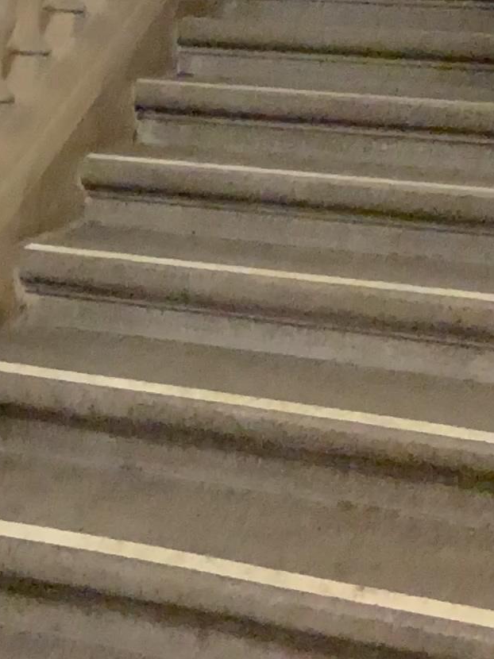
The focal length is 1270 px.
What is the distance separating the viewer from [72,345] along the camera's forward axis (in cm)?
247

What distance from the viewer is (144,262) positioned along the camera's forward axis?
257 cm

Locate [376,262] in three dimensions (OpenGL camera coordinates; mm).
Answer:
(260, 135, -2550)

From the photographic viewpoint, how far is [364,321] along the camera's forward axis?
97.2 inches

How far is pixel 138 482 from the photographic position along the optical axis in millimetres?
2207

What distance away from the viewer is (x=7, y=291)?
2.57 metres

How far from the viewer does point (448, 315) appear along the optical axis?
2.43 meters

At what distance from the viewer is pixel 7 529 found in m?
1.98

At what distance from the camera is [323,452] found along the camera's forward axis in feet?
7.18

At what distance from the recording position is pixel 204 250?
263 cm
